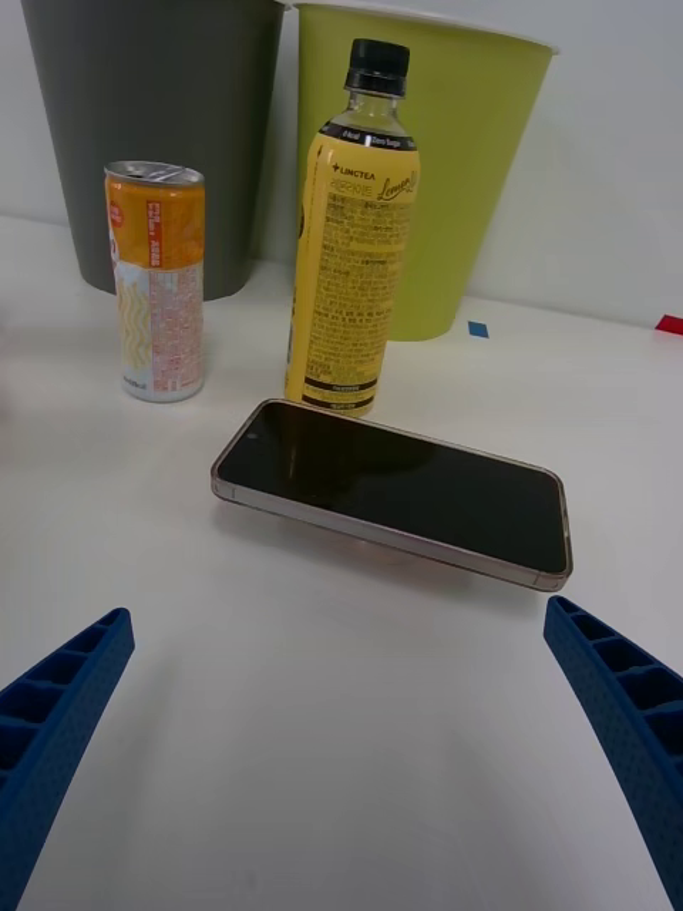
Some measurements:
estimated depth of the yellow bottle at (353, 242) (cm) ... 30.2
the green bin at (454, 158)–the orange can at (158, 278) distance (cm) ... 24.7
the orange can at (158, 278) grasp width (cm) ... 4.9
the green bin at (454, 158) depth (cm) ... 41.5
